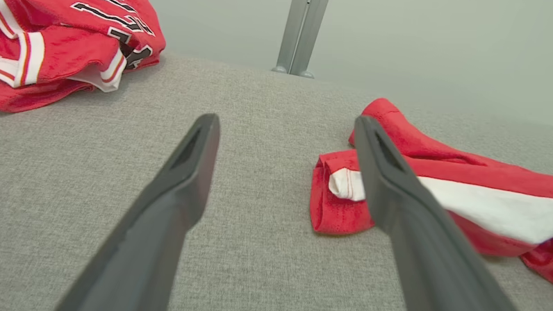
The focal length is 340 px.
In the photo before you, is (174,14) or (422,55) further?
(422,55)

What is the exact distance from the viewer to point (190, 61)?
16.67 inches

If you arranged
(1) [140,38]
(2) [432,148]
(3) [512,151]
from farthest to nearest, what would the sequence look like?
(3) [512,151]
(1) [140,38]
(2) [432,148]

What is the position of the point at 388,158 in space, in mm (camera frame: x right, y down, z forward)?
(30, 1, 90)

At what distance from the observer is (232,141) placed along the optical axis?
0.300 m

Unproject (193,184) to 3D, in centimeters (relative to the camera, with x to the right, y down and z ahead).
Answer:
(-1.9, 0.6, 8.0)

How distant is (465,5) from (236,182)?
692 millimetres

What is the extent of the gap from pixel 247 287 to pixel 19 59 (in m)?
0.273

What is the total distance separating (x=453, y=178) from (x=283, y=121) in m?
0.160

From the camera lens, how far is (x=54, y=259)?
19.5 cm

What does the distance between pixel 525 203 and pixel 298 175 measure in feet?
0.559

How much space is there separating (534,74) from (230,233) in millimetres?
900

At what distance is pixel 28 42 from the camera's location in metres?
0.279

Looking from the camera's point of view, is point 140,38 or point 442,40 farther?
point 442,40

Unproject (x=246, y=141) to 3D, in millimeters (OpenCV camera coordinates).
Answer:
(-26, -13, 304)

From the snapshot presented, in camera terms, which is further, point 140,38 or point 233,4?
point 233,4

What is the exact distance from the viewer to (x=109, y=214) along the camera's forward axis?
222 mm

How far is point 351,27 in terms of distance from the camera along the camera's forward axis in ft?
2.319

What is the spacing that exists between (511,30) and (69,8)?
0.852m

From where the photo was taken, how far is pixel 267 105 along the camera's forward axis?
36.2cm

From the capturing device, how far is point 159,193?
0.074m

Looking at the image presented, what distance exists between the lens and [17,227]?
204 millimetres

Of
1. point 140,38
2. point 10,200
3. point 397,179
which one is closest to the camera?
point 397,179
